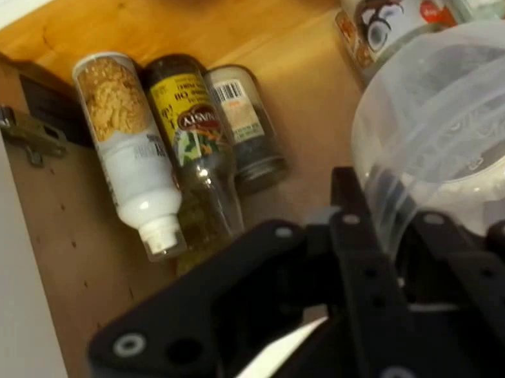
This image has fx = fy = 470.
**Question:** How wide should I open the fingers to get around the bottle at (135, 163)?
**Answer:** roughly 5.4 cm

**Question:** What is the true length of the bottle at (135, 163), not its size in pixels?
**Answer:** roughly 19.5 cm

